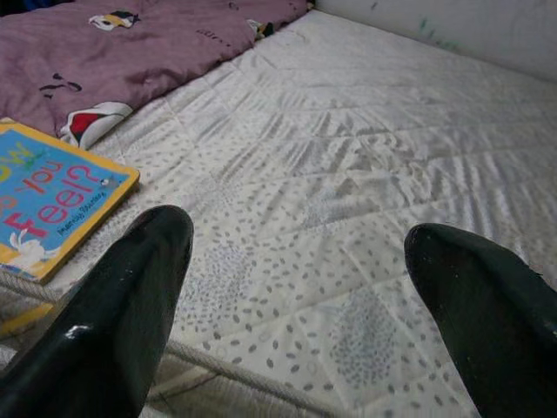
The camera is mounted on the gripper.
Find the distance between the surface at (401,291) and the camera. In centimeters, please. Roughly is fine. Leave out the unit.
39
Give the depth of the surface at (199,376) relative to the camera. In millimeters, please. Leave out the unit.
295
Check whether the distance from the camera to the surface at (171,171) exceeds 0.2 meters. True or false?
True.
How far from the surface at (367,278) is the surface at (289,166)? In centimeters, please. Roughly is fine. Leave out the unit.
21
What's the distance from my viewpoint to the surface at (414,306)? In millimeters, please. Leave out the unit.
378
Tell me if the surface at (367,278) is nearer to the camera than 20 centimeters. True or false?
False.
